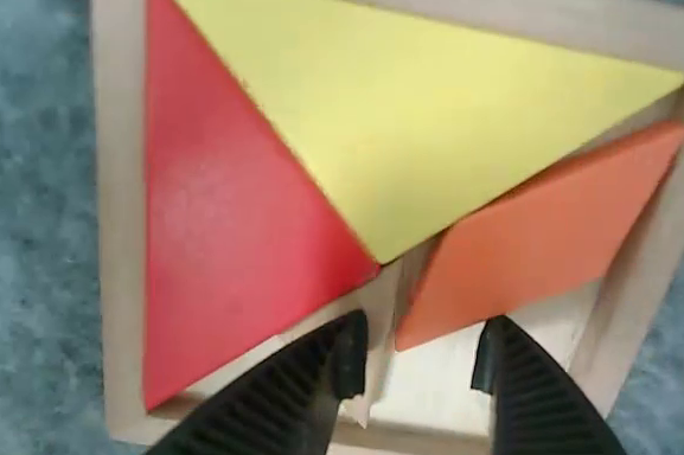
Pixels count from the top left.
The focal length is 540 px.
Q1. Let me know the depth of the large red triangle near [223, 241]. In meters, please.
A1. Around 0.143 m.

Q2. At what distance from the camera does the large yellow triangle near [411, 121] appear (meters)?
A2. Around 0.124 m.

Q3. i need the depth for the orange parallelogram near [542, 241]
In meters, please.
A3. Maybe 0.132 m.

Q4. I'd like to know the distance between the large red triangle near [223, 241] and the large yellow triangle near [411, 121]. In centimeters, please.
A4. 5.9 cm

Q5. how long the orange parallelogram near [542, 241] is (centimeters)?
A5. I'd put the orange parallelogram near [542, 241] at 7.7 cm.

